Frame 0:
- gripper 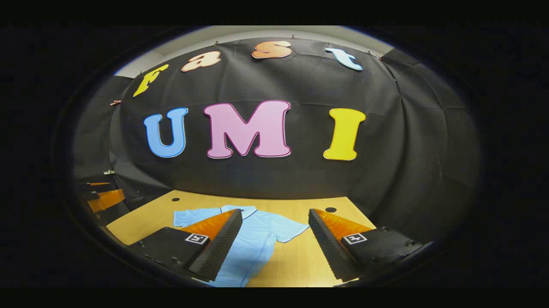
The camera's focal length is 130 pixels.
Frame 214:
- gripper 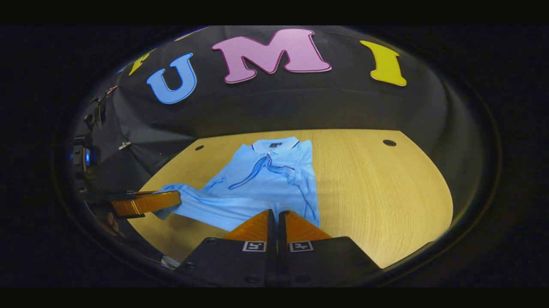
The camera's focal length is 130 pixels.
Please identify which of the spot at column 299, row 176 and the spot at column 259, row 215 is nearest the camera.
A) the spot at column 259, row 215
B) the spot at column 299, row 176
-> A
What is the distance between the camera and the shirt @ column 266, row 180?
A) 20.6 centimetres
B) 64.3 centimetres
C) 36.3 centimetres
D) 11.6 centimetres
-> C
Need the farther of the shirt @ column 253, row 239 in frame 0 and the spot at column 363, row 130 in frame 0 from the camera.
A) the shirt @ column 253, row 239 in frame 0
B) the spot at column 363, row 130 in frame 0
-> B
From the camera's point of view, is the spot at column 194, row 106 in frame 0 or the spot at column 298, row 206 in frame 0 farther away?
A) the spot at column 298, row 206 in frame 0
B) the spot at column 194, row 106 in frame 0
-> A
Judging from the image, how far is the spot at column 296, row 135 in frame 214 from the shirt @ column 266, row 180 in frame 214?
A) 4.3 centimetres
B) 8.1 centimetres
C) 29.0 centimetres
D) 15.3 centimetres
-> C
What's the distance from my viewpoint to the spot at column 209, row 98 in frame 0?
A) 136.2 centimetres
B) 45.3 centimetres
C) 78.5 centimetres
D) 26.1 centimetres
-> B
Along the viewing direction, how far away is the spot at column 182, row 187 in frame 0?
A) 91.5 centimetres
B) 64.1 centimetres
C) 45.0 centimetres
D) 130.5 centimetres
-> B
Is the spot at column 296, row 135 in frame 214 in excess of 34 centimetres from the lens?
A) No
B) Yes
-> B
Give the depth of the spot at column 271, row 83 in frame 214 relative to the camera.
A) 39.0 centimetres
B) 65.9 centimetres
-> A
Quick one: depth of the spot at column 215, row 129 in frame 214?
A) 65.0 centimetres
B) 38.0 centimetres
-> A
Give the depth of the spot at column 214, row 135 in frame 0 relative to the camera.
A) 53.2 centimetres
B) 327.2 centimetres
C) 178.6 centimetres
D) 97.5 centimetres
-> A
